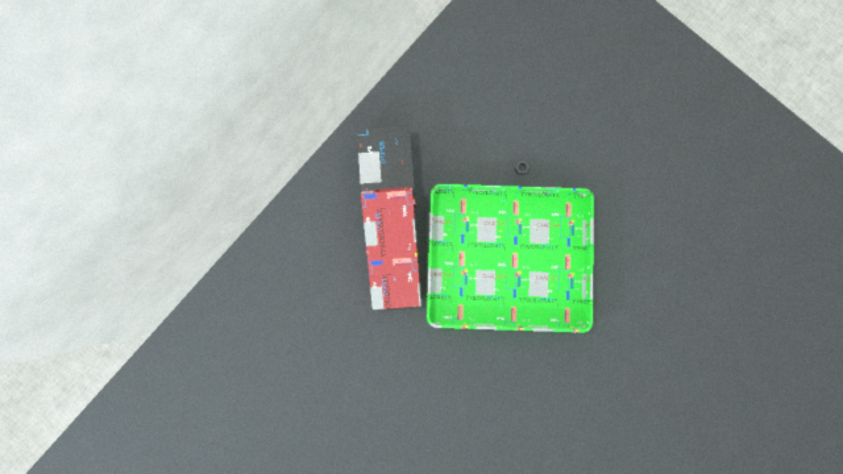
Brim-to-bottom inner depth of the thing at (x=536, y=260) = 2 cm
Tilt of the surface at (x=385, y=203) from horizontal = 18°
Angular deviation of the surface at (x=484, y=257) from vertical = 90°
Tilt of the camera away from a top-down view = 4°
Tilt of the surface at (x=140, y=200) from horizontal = 90°
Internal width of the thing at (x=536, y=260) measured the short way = 17 cm
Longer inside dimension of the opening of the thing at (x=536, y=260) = 19 cm
